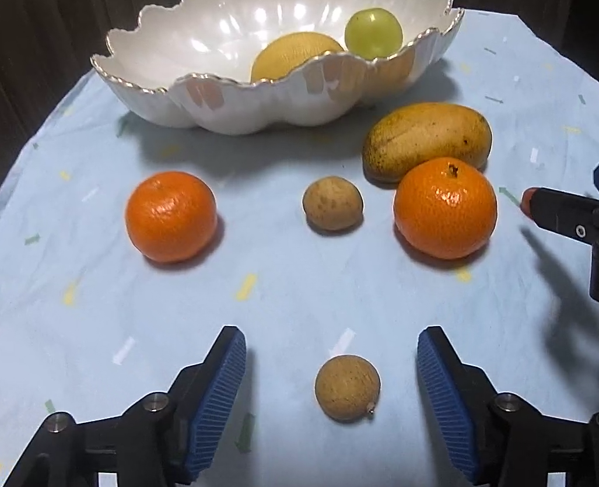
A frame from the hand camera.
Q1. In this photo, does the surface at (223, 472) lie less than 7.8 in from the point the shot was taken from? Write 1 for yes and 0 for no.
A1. 1

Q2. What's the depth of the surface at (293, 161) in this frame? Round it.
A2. 8 in

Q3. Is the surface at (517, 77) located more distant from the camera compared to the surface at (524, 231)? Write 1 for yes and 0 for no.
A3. 1

